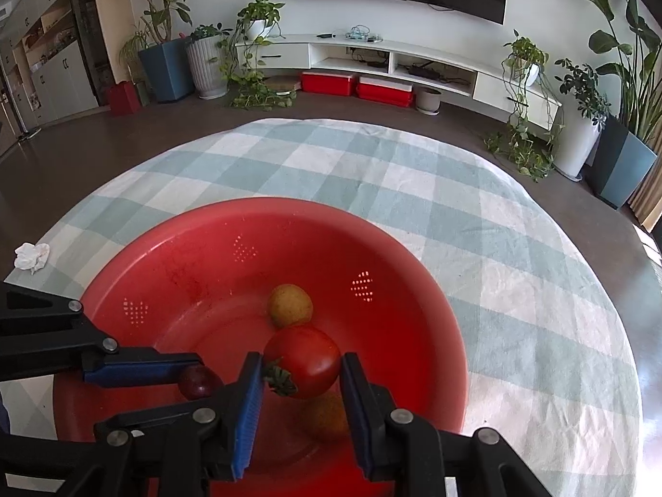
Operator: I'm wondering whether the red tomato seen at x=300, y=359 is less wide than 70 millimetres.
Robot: yes
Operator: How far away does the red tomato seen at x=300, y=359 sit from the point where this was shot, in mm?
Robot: The red tomato seen at x=300, y=359 sits about 109 millimetres away.
